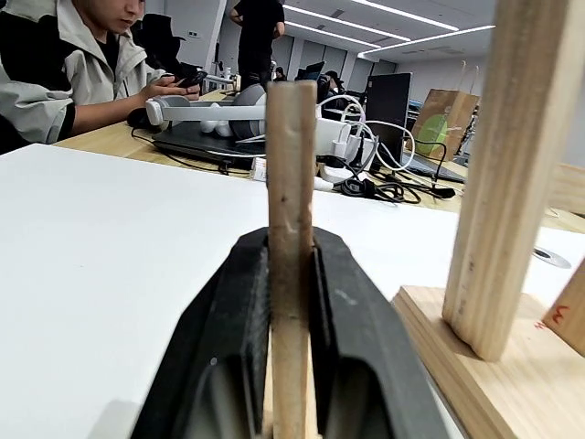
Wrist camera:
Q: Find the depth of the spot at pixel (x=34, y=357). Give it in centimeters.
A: 13.4cm
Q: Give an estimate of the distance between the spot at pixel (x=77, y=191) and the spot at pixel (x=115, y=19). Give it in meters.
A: 0.736m
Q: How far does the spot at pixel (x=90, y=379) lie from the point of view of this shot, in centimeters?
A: 13.2cm
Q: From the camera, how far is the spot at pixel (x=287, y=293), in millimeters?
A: 80mm
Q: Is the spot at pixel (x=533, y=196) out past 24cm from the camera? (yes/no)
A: no
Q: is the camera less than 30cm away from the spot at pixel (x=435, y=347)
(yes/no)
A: yes
